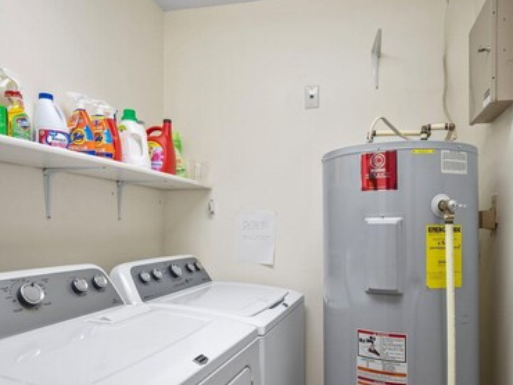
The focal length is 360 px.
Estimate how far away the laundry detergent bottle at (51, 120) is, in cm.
125.5
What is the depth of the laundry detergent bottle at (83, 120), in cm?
136.3
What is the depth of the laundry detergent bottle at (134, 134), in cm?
160.8
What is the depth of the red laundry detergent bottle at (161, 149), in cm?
181.8
